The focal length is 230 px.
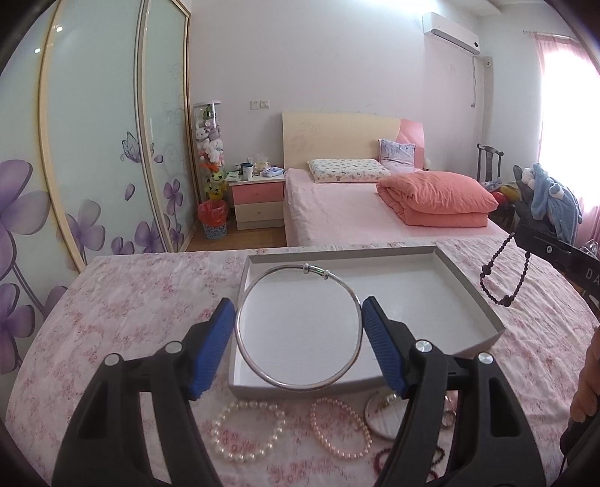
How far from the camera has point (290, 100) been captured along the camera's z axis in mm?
1818

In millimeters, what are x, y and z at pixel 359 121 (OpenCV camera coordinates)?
(573, -1165, 1919)

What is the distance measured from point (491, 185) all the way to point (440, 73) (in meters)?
1.38

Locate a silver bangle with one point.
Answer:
(300, 326)

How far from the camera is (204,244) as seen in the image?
1.85 meters

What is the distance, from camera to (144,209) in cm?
118.0

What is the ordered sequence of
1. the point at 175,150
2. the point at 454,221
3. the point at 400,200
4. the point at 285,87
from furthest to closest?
the point at 285,87, the point at 175,150, the point at 400,200, the point at 454,221

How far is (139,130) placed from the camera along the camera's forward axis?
1026 mm

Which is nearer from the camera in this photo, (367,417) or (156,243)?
(367,417)

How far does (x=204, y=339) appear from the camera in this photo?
80mm

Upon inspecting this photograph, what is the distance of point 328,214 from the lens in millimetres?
1273

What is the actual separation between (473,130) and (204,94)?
313.3 centimetres

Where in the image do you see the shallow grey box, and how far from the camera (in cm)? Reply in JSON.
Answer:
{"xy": [469, 285], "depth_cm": 27.2}

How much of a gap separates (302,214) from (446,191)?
2.752 feet

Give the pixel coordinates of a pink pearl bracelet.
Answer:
(339, 429)

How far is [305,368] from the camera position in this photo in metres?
0.22

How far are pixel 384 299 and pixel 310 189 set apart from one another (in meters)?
1.41

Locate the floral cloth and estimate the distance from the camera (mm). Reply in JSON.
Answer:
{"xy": [131, 318], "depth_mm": 258}

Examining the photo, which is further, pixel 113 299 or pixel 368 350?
pixel 113 299

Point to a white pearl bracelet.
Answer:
(248, 431)

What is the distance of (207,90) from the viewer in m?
1.66

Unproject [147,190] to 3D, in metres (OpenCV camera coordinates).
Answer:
(-0.962, -0.340, 1.202)
